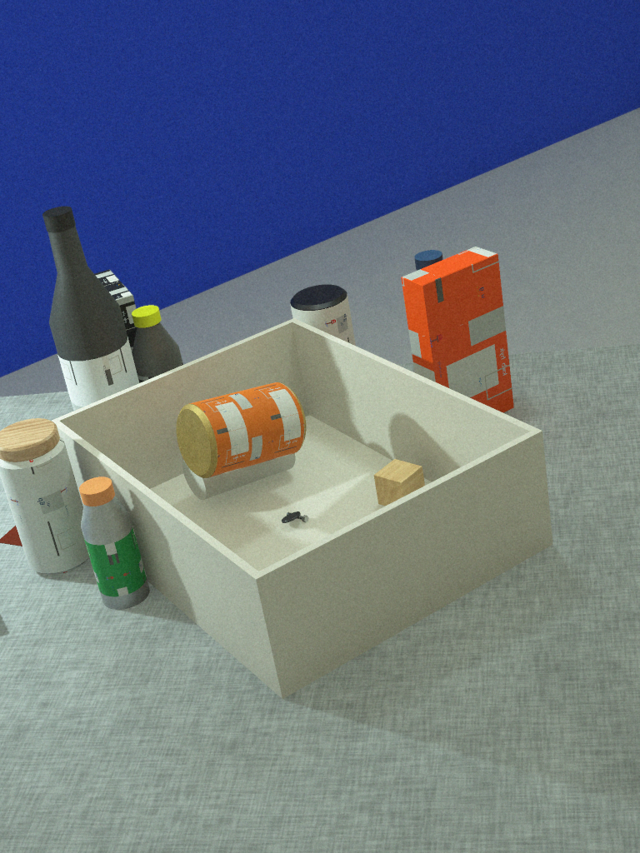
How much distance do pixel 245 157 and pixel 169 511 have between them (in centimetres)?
319.5

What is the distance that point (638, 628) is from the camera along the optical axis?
1.08 meters

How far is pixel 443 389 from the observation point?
125.2 centimetres

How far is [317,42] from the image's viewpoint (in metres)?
4.23

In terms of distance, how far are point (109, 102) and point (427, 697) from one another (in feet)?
10.21

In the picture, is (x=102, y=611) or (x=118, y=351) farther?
(x=118, y=351)

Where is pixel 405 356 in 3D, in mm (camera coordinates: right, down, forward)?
(232, -189, 3576)

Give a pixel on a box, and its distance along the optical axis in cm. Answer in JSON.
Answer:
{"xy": [461, 326], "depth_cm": 136.8}

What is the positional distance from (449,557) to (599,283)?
279.7cm

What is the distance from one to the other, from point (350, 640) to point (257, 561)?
18.6 cm

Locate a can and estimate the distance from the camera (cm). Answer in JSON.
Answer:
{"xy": [240, 429], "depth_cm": 125.9}

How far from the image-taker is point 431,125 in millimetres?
4612

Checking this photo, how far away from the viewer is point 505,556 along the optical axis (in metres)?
1.18

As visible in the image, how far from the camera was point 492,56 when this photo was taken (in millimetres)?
4688

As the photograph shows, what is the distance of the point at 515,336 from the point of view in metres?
3.58

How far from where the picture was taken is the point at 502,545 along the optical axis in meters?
1.17

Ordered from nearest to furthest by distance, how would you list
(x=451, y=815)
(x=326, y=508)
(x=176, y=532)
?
(x=451, y=815) → (x=176, y=532) → (x=326, y=508)

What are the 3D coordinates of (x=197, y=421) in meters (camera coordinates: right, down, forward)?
(-0.117, -0.005, 1.256)

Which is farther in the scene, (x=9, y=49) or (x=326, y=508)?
(x=9, y=49)
